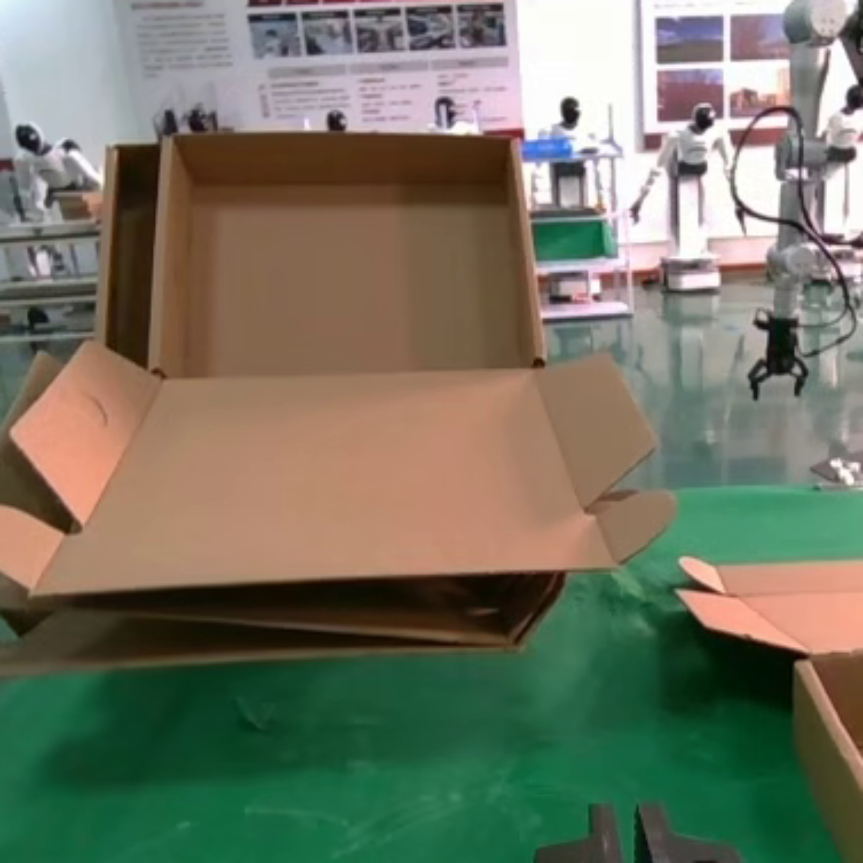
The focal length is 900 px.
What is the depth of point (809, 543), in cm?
64.3
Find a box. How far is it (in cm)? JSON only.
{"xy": [317, 250], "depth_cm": 63.7}
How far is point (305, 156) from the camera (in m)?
0.64
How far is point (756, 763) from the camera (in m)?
0.41
